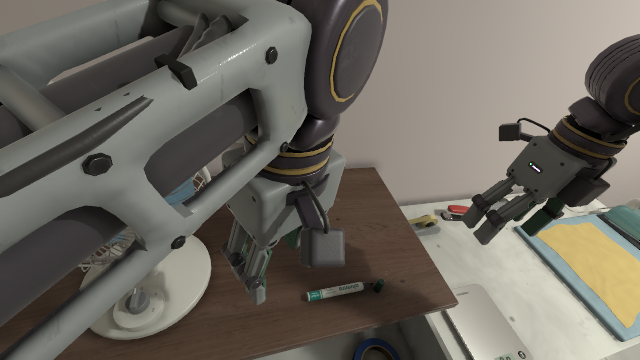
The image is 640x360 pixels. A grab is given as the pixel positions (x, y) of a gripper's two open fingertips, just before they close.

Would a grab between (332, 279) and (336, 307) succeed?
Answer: Yes

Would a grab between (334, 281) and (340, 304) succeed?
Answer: Yes

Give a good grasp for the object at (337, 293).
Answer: [[341, 280], [346, 300]]

